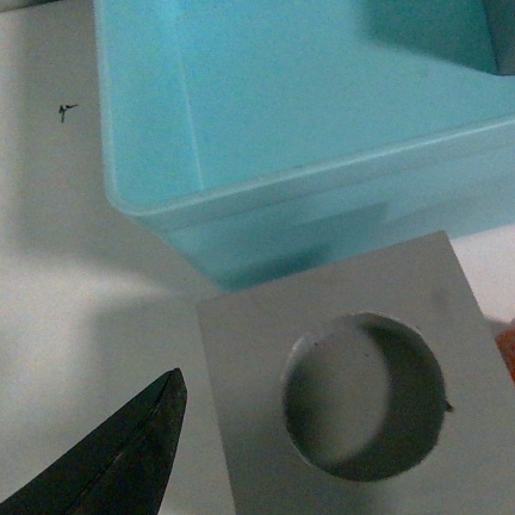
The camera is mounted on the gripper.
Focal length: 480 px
hand lined up w/ the box seen at [295, 128] to within 1 cm?
No.
i need the depth for the box seen at [295, 128]
Answer in a sentence.
It's roughly 28.5 cm from the lens.
